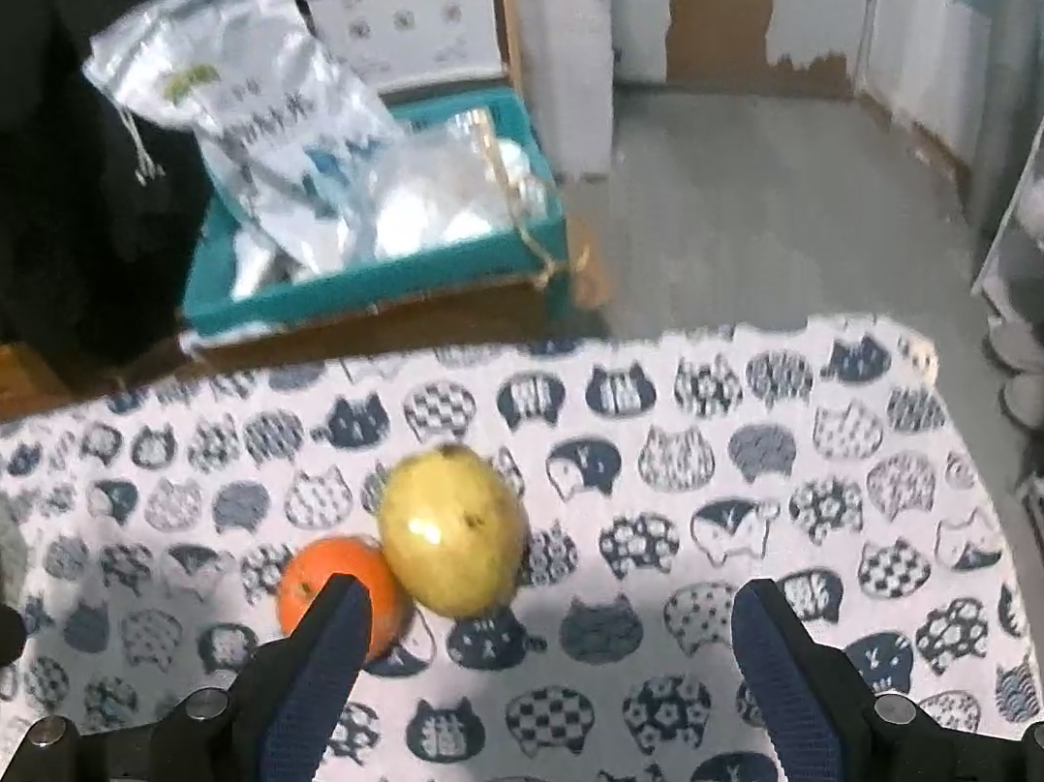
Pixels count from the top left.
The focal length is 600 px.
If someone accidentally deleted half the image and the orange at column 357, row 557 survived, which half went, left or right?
right
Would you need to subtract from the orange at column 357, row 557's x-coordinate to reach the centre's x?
no
